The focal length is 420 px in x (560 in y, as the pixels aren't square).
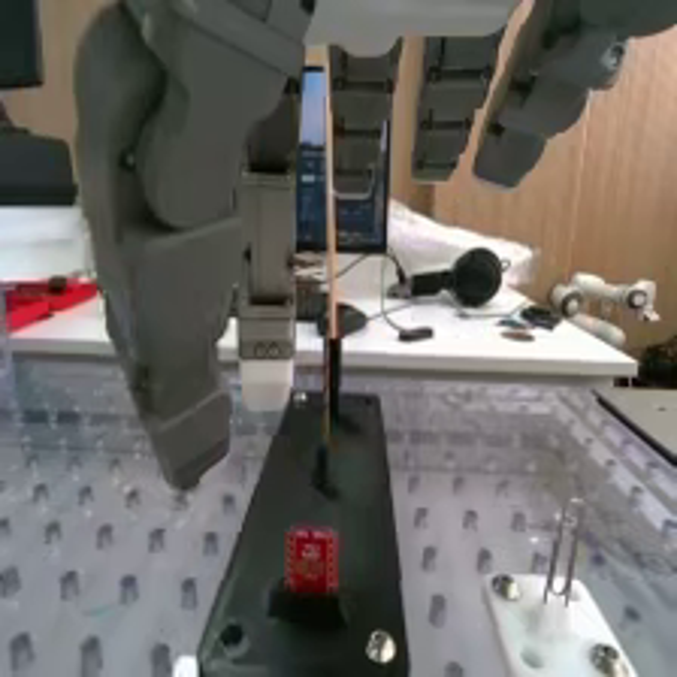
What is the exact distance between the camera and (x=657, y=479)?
0.237 m

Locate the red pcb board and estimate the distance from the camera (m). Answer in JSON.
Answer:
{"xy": [315, 560], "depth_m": 0.145}

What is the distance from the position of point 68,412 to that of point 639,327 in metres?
3.029

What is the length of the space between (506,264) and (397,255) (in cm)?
25.8

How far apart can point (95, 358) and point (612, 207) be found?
272.4 cm

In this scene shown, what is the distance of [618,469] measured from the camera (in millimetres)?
243

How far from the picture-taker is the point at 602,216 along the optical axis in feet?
7.977

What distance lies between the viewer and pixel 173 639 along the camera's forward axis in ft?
0.471

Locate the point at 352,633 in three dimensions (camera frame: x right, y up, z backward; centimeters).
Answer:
(0.3, -7.4, -13.7)

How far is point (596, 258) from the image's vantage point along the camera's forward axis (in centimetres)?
247.5

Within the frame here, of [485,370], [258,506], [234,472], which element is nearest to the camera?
[258,506]

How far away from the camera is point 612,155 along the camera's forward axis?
2.370 m

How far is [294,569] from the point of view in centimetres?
14.4

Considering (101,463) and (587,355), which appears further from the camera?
(587,355)

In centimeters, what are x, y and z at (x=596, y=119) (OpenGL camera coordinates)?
(144.6, 93.5, -233.7)

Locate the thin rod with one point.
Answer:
(333,197)

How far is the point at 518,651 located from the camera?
0.447 ft

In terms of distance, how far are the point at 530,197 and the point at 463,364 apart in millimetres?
2092

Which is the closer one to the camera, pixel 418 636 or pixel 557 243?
pixel 418 636
